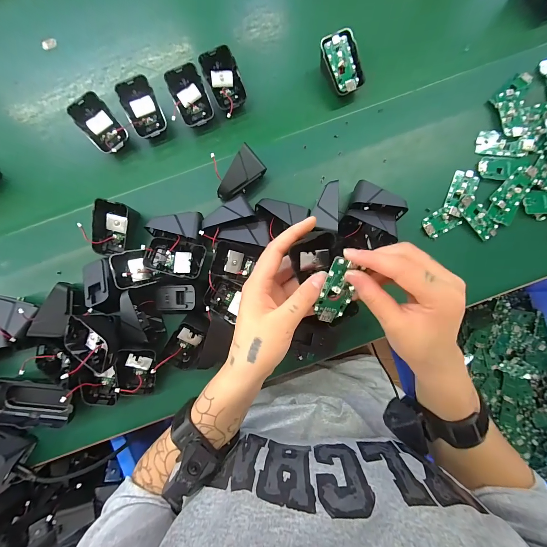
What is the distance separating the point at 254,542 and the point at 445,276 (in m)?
0.226

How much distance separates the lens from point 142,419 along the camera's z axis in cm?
36.1

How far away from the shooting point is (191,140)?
39.1 centimetres

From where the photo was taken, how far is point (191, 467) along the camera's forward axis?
8.84 inches

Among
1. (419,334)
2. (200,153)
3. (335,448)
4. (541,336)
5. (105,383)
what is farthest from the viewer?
(541,336)

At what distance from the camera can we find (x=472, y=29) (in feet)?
1.316

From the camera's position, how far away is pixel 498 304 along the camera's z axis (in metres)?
0.661

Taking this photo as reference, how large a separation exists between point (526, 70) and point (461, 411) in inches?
17.90

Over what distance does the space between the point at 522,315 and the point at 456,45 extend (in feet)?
2.010

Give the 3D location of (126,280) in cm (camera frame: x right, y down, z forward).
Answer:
(-17.6, 0.9, 32.5)

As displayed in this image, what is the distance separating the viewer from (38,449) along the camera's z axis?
35.2 centimetres

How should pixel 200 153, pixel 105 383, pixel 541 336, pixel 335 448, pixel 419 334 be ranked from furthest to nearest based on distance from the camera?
pixel 541 336 → pixel 200 153 → pixel 105 383 → pixel 335 448 → pixel 419 334

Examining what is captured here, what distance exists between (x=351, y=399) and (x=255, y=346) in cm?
23.5

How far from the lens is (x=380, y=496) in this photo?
20.0cm

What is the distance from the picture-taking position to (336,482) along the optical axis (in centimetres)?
21.7

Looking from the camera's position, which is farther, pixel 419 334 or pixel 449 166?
pixel 449 166

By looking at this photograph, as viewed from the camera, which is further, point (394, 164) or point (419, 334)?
point (394, 164)

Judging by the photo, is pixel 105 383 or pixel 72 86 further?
pixel 72 86

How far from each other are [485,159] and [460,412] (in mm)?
320

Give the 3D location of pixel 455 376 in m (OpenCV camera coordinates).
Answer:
(0.164, 0.092, 0.245)

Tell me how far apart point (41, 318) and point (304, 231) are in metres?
0.317

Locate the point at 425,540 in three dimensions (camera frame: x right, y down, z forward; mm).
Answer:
(95, 166, 170)

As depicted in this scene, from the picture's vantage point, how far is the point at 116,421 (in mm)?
356
